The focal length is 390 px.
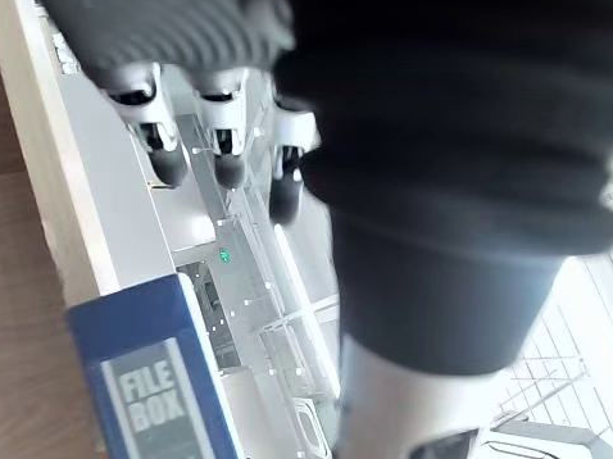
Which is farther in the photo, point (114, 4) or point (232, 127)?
point (232, 127)

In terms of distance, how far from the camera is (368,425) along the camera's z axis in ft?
0.210

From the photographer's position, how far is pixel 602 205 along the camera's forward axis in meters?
0.056

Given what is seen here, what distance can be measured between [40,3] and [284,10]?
0.156 ft

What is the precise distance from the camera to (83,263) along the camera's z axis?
6.40 inches

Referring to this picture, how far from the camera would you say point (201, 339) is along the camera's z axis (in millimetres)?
133

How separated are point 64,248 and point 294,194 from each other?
105mm

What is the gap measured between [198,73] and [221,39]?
0.021m

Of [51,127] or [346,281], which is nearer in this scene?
[346,281]

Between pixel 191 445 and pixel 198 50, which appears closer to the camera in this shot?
pixel 198 50

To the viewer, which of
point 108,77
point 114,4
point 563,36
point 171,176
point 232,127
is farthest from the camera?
point 171,176

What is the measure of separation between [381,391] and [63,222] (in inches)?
6.39

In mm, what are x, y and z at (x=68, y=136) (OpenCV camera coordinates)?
(-114, -44, 183)

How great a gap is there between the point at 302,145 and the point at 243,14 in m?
0.085

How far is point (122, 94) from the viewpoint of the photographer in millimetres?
110

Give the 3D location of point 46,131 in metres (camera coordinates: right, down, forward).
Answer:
(-0.119, -0.045, 0.175)

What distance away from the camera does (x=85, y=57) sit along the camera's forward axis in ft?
0.272

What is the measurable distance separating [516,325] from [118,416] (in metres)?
0.126

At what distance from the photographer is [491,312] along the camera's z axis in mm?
58

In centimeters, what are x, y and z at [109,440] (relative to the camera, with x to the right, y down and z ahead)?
(-6.7, 7.2, 12.2)

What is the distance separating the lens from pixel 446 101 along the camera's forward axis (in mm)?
48

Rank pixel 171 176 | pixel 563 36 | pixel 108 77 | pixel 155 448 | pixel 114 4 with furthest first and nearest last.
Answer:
pixel 171 176 → pixel 155 448 → pixel 108 77 → pixel 114 4 → pixel 563 36

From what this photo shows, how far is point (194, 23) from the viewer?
2.85 inches
